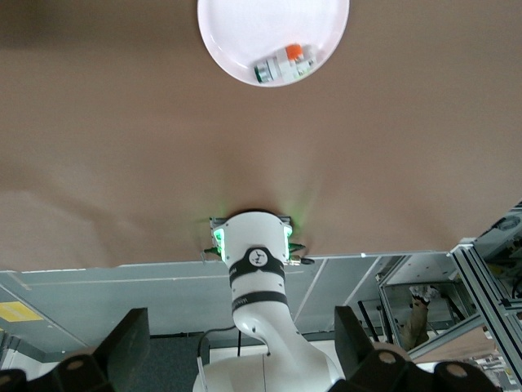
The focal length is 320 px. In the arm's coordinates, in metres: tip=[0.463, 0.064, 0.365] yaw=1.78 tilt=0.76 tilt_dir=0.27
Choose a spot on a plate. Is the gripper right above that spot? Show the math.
Plate: pixel (243, 32)
Going straight down, the gripper lands at: (233, 22)
Gap right in the picture ≈ 0.012 m
Gap up in the picture ≈ -0.012 m
Picture right, in the arm's axes = (cos(yaw), sin(yaw)) = (cos(1.78), sin(1.78)) = (-0.208, 0.978)
Picture up, in the arm's axes = (-sin(yaw), cos(yaw)) = (-0.978, -0.208)
Move = gap right * picture right + gap up * picture up = 0.012 * (-0.208, 0.978) + (-0.012) * (-0.978, -0.208) = (0.009, 0.014) m
Target = tip + move = (0.463, 0.064) + (0.009, 0.014) = (0.472, 0.078) m
Length of the move = sqrt(0.009^2 + 0.014^2) = 0.017 m
Lined up (within 0.02 m)? 0.017 < 0.02, so yes
